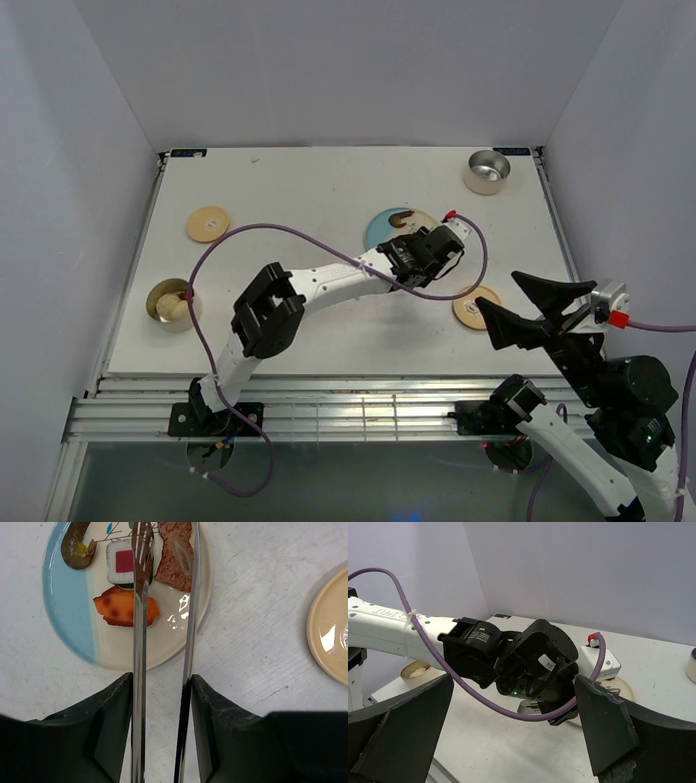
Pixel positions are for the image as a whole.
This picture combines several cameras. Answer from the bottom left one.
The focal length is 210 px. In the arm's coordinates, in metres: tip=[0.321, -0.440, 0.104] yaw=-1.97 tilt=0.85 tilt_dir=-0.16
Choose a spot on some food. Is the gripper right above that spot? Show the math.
Food: at (111, 604)
Going straight down, the gripper lands at: (185, 664)
Error right in the image: about -0.074 m
Error up in the image: about 0.064 m
Image right, in the arm's axes = (cos(yaw), sin(yaw)) = (cos(-1.97), sin(-1.97)) = (-0.389, -0.921)
Image up, in the arm's axes = (-sin(yaw), cos(yaw)) = (0.921, -0.389)
Move = error right * image right + error up * image up = -0.074 * (-0.389, -0.921) + 0.064 * (0.921, -0.389) = (0.088, 0.043) m
Goal = tip + move = (0.321, -0.440) + (0.088, 0.043) = (0.409, -0.397) m
Distance to move = sqrt(0.088^2 + 0.043^2) = 0.098 m
Lined up (within 0.02 m)? 0.098 >= 0.02, so no
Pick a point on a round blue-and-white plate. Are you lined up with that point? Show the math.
Round blue-and-white plate: at (65, 604)
Going straight down, the gripper lands at: (185, 664)
Error right in the image: about -0.152 m
Error up in the image: about 0.072 m
Image right, in the arm's axes = (cos(yaw), sin(yaw)) = (cos(-1.97), sin(-1.97)) = (-0.389, -0.921)
Image up, in the arm's axes = (-sin(yaw), cos(yaw)) = (0.921, -0.389)
Move = error right * image right + error up * image up = -0.152 * (-0.389, -0.921) + 0.072 * (0.921, -0.389) = (0.125, 0.112) m
Goal = tip + move = (0.321, -0.440) + (0.125, 0.112) = (0.446, -0.328) m
Distance to move = sqrt(0.125^2 + 0.112^2) = 0.168 m
Lined up (within 0.02 m)? 0.168 >= 0.02, so no
